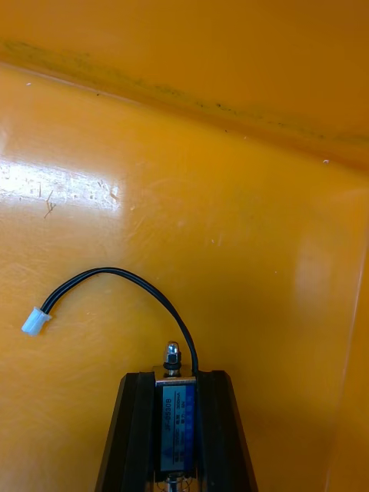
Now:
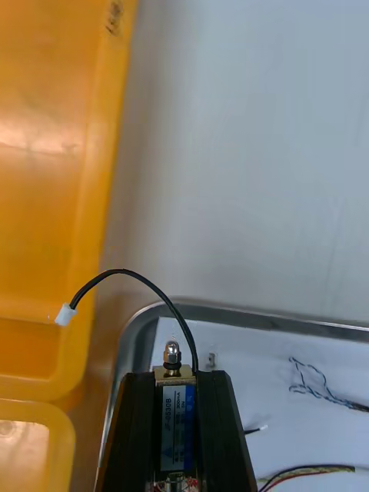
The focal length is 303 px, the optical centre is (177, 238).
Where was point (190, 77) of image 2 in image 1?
out of view
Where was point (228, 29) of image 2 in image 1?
out of view
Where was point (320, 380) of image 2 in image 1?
out of view
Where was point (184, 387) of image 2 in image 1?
moved
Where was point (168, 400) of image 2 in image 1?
moved
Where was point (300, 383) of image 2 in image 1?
out of view
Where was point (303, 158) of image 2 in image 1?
out of view
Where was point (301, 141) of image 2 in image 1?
out of view
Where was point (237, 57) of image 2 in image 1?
out of view
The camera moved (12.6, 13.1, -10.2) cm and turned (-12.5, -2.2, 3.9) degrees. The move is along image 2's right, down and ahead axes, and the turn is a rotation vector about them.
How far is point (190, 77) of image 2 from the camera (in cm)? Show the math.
In image 1: out of view, so can't triangulate
Depth by eye ~ 23.2 cm
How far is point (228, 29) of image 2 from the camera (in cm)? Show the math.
In image 1: out of view, so can't triangulate
Depth by eye ~ 23.1 cm
